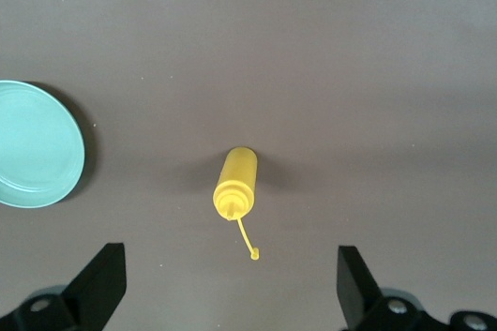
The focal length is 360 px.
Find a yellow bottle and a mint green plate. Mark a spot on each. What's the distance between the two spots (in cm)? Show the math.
Yellow bottle: pixel (234, 189), depth: about 41.0 cm
Mint green plate: pixel (20, 143), depth: about 55.3 cm
Gap across the image: about 34.3 cm
Depth gap = 55.3 - 41.0 = 14.3 cm
Distance = sqrt(gap across the image^2 + depth gap^2) = sqrt(34.3^2 + 14.3^2) = 37.2 cm
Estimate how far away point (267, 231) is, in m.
0.58
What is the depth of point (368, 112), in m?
0.53
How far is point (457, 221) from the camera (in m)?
0.57
